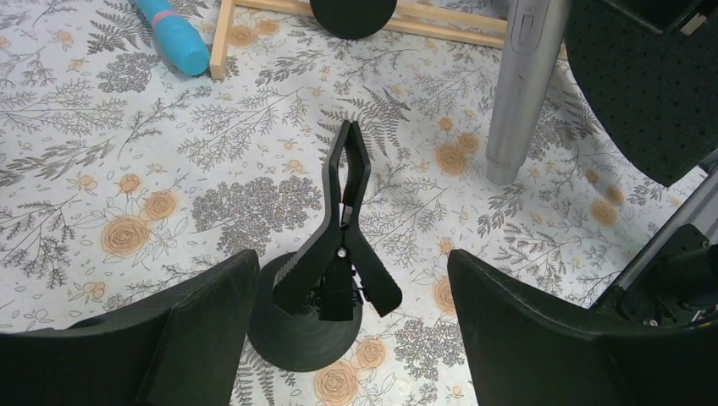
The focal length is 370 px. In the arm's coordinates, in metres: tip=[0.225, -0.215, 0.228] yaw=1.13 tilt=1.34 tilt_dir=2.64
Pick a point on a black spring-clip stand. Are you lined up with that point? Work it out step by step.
Black spring-clip stand: pixel (343, 245)
Spot straight below the gripper: (355, 252)
Error right in the image ≈ -0.006 m
Error up in the image ≈ -0.001 m
Image right, in the arm's axes = (cos(yaw), sin(yaw)) = (cos(1.13), sin(1.13)) = (0.427, 0.904)
Image up, in the arm's axes = (-sin(yaw), cos(yaw)) = (-0.904, 0.427)
Move = error right * image right + error up * image up = -0.006 * (0.427, 0.904) + (-0.001) * (-0.904, 0.427) = (-0.002, -0.006) m
Target = tip + move = (0.225, -0.215) + (-0.002, -0.006) = (0.223, -0.221) m
Distance to move = sqrt((-0.002)^2 + (-0.006)^2) = 0.006 m
Lined up (within 0.02 m)? 0.006 < 0.02, so yes
